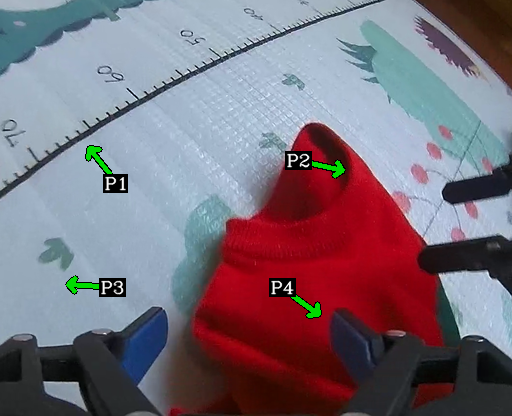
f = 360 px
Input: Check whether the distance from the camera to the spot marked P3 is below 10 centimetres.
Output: no
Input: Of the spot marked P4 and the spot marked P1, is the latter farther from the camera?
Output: yes
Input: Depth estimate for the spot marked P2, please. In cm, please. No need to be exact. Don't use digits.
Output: twenty-six centimetres
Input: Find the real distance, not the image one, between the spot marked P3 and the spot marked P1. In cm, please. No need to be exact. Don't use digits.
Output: eleven centimetres
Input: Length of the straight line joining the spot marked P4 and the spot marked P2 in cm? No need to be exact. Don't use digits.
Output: twelve centimetres
